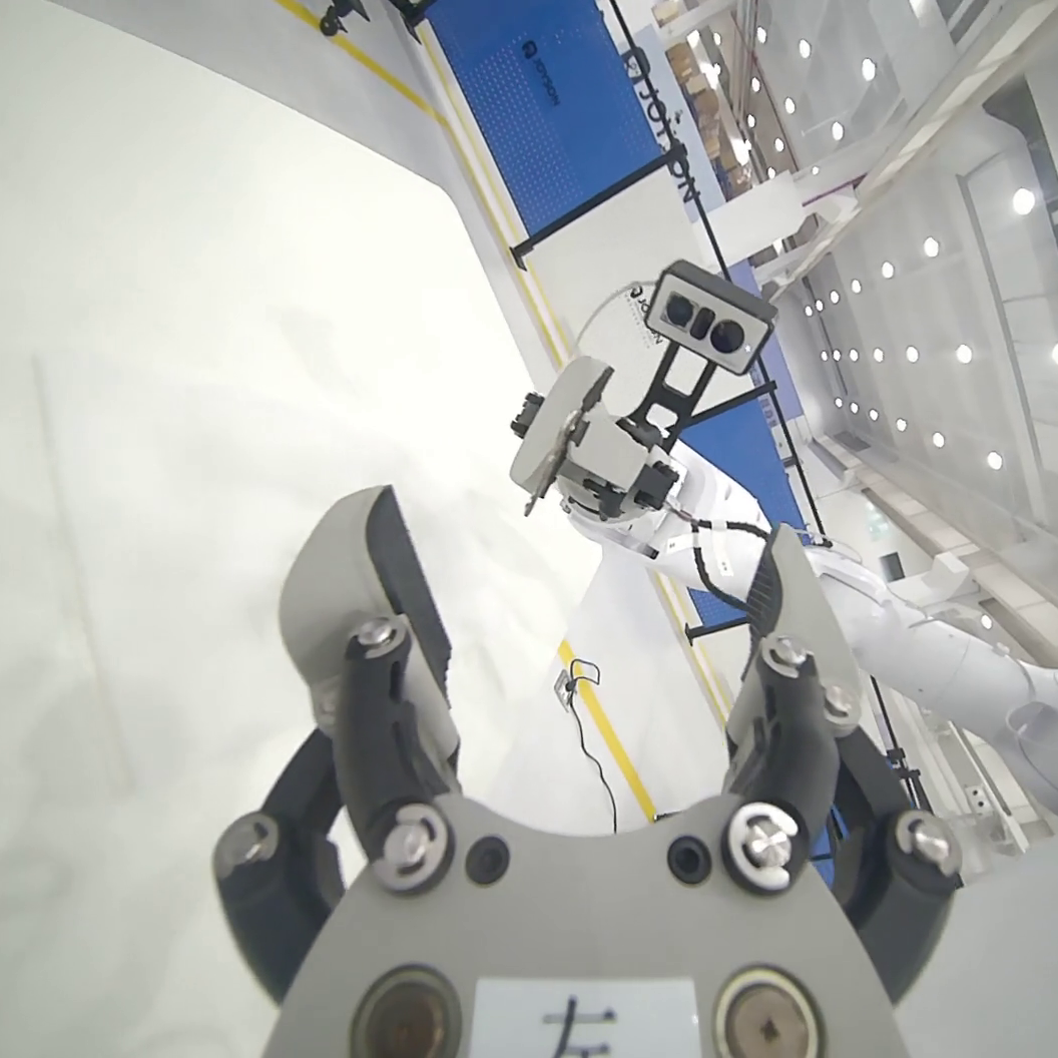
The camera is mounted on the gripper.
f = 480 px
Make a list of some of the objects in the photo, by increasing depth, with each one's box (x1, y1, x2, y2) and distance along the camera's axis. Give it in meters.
1. blue perforated panel: [428, 0, 659, 232]; 2.480 m
2. blue perforated panel: [681, 401, 806, 625]; 3.065 m

